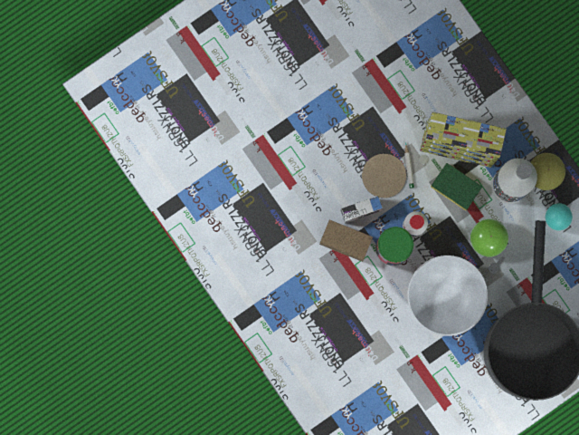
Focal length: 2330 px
At what distance from the camera does the pencil at (409, 168) appear?
A) 8.6ft
B) 16.1ft
Answer: B) 16.1ft
Let me check the distance from the pencil at (409, 168) to the coaster at (384, 176).
A) 0.3ft
B) 0.2ft
Answer: B) 0.2ft
From this vantage point, how far off is the bowl at (447, 295)?
A) 16.0ft
B) 8.8ft
Answer: A) 16.0ft
